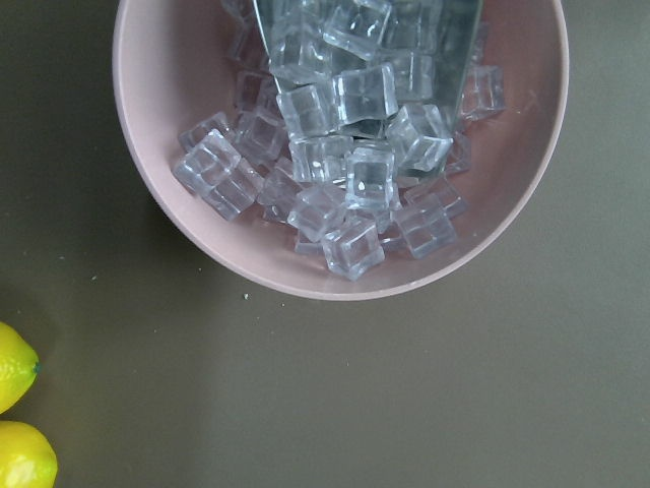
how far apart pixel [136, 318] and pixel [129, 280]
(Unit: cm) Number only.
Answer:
2.6
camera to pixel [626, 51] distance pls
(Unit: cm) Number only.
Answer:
30.9
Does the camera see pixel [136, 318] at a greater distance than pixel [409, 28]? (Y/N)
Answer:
Y
